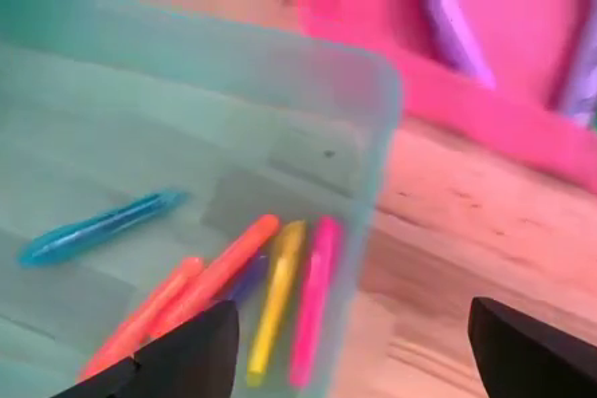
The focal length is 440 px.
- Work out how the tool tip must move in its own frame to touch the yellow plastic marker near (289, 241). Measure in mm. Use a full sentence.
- The TCP reaches the yellow plastic marker near (289, 241) after a tool-frame translation of 26 mm left, 25 mm down and 118 mm forward.
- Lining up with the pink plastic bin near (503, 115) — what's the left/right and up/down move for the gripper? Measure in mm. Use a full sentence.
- You point straight at the pink plastic bin after moving 74 mm right and 40 mm up.
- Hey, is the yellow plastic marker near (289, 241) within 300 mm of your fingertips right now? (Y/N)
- Y.
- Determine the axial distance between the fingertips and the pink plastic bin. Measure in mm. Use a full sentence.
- The along-axis distance from the fingertips to the pink plastic bin works out to 110 mm.
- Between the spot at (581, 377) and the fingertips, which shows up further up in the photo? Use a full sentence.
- In the photo, the fingertips appear further up.
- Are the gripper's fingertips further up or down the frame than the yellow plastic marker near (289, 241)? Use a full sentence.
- The gripper's fingertips are further down in the frame.
